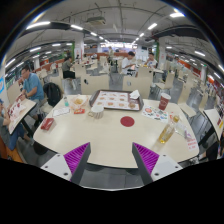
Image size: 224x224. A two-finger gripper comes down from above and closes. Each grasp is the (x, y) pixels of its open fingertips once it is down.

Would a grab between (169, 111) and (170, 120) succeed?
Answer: No

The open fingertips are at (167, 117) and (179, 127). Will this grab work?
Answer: Yes

